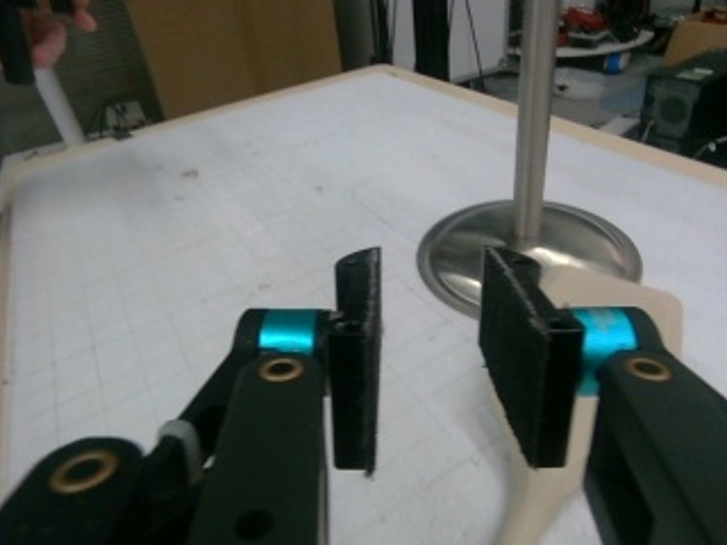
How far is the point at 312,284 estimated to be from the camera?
342mm

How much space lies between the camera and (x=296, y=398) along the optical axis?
63 mm

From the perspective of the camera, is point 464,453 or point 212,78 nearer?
point 464,453

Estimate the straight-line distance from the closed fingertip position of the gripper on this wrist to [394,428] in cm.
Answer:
14.7

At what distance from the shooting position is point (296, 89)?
77.9cm

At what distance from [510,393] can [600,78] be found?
3059 millimetres

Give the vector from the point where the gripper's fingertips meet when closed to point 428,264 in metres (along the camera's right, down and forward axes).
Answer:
(0.032, -0.012, 0.228)

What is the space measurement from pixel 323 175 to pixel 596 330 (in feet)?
1.405

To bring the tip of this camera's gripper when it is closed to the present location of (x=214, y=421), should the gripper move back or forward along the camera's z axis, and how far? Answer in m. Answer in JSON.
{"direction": "back", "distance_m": 0.039}

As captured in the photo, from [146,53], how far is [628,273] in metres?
1.920

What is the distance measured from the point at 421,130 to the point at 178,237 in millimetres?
284

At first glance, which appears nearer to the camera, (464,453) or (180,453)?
(180,453)

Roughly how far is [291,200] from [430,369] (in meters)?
0.236

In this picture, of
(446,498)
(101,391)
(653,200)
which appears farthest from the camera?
(653,200)

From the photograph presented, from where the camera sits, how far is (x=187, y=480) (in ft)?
0.213

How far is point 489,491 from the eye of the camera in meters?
0.208

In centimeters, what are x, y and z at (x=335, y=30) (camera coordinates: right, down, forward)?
(-11.3, -97.5, 198.6)

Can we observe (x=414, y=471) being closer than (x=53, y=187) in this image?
Yes

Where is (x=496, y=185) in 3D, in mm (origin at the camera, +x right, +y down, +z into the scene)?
(116, -76, 425)

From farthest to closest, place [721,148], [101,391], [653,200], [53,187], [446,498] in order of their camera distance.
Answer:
[721,148]
[53,187]
[653,200]
[101,391]
[446,498]

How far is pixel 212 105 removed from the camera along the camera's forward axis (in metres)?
1.951

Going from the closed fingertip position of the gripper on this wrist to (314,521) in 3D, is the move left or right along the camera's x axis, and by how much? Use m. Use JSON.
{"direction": "left", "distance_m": 0.017}

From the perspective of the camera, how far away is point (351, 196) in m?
0.441

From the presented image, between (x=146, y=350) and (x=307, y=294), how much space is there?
4.16 inches

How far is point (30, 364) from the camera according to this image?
313 millimetres

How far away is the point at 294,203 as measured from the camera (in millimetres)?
443

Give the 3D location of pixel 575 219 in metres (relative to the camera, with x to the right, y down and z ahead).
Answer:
(0.155, -0.039, 0.353)
